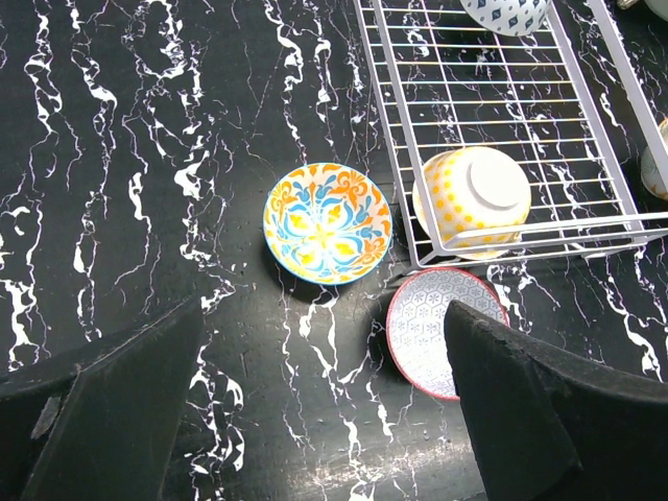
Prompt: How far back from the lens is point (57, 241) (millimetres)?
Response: Point (57, 241) sits about 390 millimetres away.

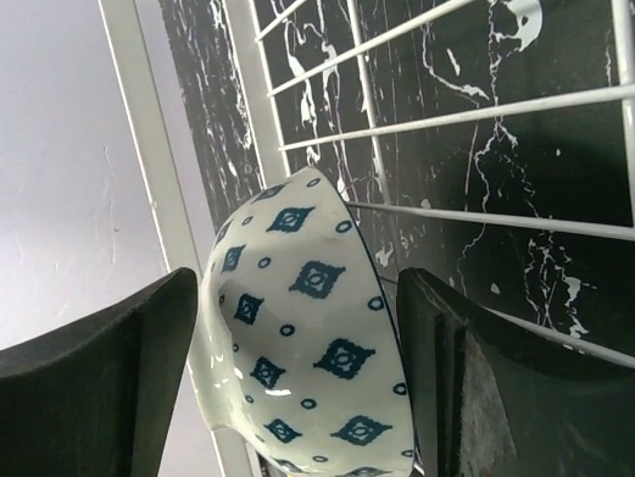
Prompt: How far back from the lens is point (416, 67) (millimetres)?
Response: Point (416, 67) sits about 195 millimetres away.

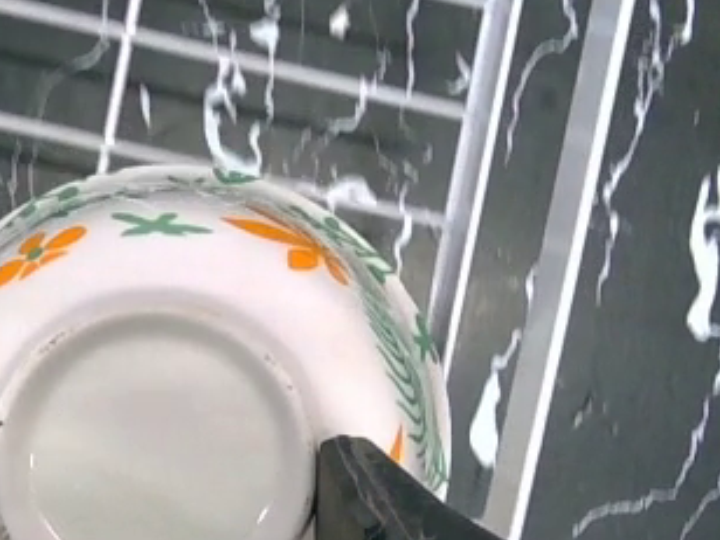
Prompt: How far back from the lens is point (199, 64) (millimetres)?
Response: Point (199, 64) sits about 260 millimetres away.

